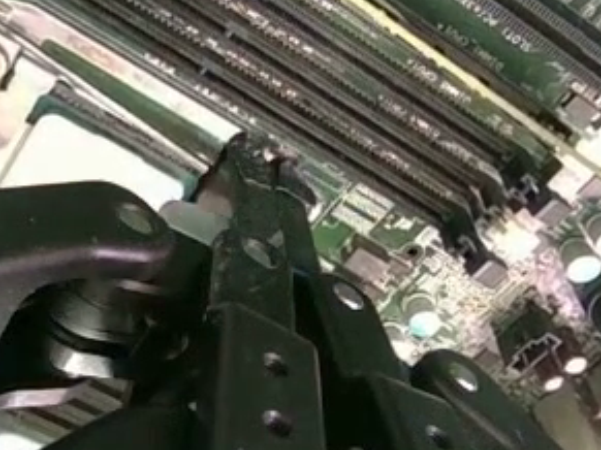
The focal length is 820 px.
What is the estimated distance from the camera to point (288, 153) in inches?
7.76

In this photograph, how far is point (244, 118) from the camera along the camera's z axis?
191mm

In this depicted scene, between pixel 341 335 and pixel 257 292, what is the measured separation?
14mm

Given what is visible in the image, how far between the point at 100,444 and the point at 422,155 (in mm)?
133

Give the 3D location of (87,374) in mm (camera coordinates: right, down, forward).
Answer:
(-28, 20, 105)

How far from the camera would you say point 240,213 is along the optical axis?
0.429 ft

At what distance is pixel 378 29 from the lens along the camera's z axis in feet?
0.591

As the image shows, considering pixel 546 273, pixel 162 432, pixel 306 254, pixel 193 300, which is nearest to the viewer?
pixel 162 432

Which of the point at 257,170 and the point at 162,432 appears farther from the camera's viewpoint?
the point at 257,170

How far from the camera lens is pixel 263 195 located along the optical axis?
0.141 meters

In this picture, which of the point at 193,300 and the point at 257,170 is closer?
the point at 193,300

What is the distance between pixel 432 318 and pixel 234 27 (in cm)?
9.2

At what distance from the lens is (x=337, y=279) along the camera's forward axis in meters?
0.130

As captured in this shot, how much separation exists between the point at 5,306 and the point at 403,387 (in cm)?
4.8

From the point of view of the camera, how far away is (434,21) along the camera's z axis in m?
0.181

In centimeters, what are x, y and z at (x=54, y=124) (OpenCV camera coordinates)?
(-5.5, -2.3, 18.1)

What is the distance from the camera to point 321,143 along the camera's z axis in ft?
0.637

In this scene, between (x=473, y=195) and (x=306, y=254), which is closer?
(x=306, y=254)

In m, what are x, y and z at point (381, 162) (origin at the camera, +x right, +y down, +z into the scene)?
(0.018, -0.015, 0.197)

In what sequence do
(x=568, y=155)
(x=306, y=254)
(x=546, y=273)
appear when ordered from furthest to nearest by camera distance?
1. (x=546, y=273)
2. (x=568, y=155)
3. (x=306, y=254)

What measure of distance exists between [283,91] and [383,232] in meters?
0.046

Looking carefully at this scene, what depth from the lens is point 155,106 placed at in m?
0.186

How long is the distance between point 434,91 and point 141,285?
0.103 meters
